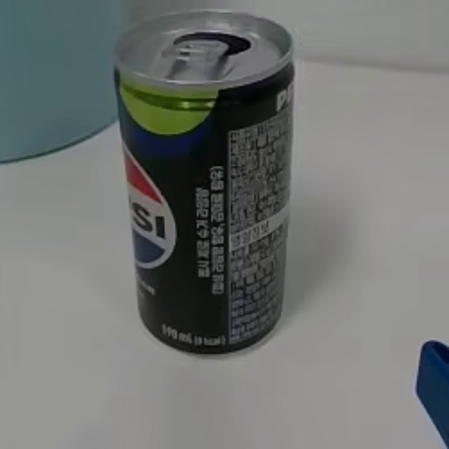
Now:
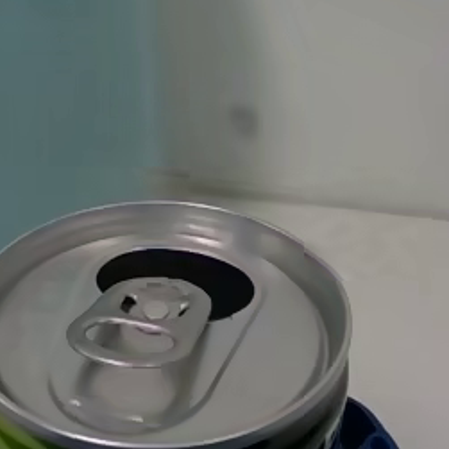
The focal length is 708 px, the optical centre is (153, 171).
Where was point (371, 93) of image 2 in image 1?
out of view
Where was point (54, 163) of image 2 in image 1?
out of view
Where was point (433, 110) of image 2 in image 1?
out of view
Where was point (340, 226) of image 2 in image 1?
hidden
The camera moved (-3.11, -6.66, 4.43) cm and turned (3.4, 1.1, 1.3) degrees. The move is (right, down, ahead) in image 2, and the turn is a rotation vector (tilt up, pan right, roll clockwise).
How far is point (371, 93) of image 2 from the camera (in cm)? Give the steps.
Match in image 1: out of view, so can't triangulate
Estimated depth ≈ 35.4 cm
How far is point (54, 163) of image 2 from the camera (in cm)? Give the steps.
Match in image 1: out of view, so can't triangulate
Estimated depth ≈ 25.5 cm
